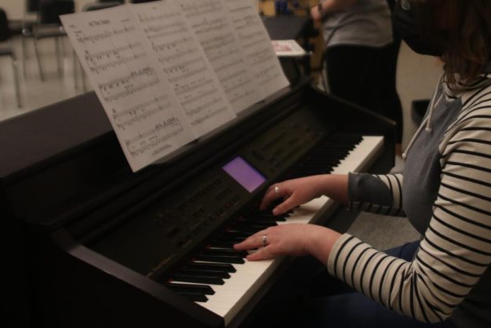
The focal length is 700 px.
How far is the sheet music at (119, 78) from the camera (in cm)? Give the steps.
Edge pixels: (96, 10), (165, 156)
Physical size ~ 32.9 cm
Size in the image = sqrt((165 - 96)**2 + (156 - 10)**2) = 161 px
Depth = focal length * physical size / size in the image = 700 * 32.9 / 161 = 143.0 cm
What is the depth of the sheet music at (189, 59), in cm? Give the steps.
Edge pixels: (153, 2), (216, 129)
Physical size ~ 33.0 cm
Size in the image = sqrt((216 - 153)**2 + (129 - 2)**2) = 142 px
Depth = focal length * physical size / size in the image = 700 * 33.0 / 142 = 162.7 cm
